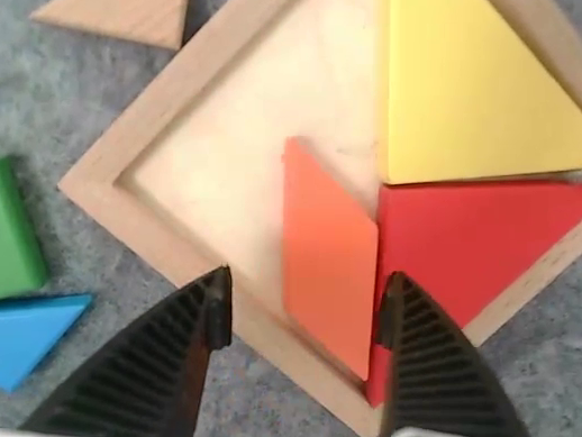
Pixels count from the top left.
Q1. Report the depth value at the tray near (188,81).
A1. About 13.1 centimetres.

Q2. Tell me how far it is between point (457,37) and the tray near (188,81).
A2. ~7.2 centimetres

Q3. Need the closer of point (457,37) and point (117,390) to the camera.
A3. The closer one is point (117,390).

